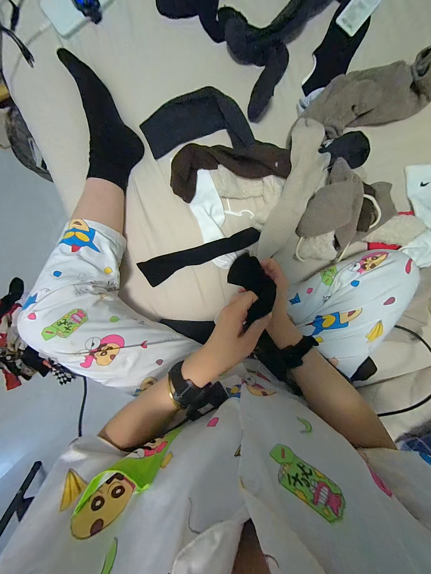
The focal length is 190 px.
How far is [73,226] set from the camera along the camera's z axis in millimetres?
401

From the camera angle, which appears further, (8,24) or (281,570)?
(8,24)

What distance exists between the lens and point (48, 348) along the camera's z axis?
33.9cm

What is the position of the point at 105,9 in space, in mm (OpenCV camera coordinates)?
(-239, -604, 422)

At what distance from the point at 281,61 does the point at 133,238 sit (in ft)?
1.700

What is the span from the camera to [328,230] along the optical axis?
0.378 m

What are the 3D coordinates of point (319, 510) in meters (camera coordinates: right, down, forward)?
(0.086, 0.185, 0.161)

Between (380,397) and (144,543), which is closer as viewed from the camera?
(144,543)

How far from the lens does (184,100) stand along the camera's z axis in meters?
0.427

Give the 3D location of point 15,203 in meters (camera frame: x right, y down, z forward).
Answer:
(-1.343, -0.561, 1.307)

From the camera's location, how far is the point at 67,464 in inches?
9.80

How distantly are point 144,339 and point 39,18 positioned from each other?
71.6cm

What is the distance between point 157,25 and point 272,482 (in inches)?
32.26

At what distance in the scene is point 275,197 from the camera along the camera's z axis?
447mm

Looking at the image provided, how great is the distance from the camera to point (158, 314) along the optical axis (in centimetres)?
50.9

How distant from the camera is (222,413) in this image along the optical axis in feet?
0.830

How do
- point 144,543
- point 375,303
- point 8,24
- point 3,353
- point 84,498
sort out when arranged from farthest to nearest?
point 3,353 → point 8,24 → point 375,303 → point 84,498 → point 144,543

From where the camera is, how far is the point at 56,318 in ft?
1.129

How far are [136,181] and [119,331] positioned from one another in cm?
37.1

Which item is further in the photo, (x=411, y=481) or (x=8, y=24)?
(x=8, y=24)

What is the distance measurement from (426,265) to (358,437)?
442mm

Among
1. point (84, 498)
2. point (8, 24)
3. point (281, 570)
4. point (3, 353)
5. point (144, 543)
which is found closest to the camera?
point (281, 570)

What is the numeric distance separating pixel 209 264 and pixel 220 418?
0.334 m
